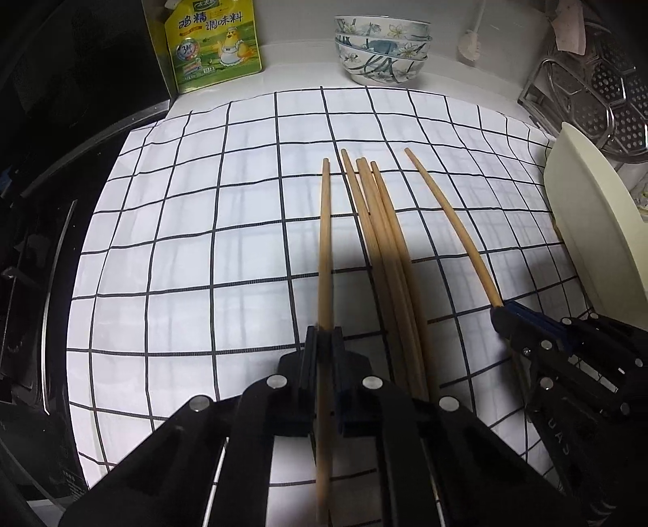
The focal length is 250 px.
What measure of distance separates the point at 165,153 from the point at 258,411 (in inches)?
9.13

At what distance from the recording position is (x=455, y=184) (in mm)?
181

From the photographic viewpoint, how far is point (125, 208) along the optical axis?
6.15 inches

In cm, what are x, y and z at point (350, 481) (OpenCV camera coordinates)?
(1.4, 11.2, 9.7)

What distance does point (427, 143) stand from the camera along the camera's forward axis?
0.200 metres

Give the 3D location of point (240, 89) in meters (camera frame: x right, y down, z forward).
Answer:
(-0.106, -0.233, 0.243)

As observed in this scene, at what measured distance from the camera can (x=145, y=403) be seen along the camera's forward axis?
0.104 m

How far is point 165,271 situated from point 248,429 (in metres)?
0.125

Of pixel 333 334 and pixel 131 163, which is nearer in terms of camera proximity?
pixel 333 334

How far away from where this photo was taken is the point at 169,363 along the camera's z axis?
11.7 cm

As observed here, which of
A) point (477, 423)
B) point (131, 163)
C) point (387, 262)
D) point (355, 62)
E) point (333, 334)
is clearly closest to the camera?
point (477, 423)

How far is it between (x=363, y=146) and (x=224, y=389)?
20.5 cm

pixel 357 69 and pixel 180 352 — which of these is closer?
pixel 180 352

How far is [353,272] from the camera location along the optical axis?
0.477 ft

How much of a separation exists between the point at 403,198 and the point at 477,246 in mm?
66

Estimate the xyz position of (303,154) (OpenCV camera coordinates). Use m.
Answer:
(-0.016, -0.094, 0.183)

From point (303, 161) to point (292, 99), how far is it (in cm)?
8.8

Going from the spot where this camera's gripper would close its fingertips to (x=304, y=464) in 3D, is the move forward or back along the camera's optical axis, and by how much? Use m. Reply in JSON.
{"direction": "back", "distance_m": 0.030}

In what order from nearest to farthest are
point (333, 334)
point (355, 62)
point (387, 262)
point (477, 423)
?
point (477, 423) < point (333, 334) < point (387, 262) < point (355, 62)

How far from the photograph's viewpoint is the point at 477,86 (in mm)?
313

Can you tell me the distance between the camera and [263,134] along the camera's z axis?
18.8 centimetres

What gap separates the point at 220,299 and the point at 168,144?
0.174 m

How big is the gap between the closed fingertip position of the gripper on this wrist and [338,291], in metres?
0.027

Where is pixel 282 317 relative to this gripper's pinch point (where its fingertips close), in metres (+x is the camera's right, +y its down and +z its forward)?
(-0.022, -0.010, 0.002)

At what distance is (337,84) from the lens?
9.83 inches

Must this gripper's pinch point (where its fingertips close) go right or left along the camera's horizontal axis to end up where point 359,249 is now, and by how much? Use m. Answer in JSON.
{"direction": "right", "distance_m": 0.022}

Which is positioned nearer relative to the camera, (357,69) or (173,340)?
(173,340)
